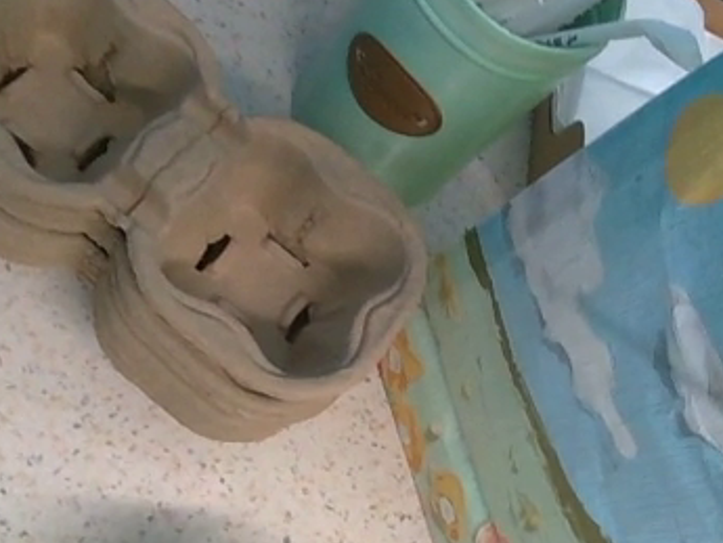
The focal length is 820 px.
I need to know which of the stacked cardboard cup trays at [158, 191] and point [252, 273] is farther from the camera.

Point [252, 273].

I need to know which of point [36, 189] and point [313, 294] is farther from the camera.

Point [313, 294].

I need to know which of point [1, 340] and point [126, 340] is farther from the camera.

Point [1, 340].

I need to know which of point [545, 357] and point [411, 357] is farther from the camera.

Point [411, 357].

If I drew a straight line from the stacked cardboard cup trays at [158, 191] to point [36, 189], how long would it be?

Around 1.7 inches.

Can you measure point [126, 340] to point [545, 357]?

Around 6.2 inches.

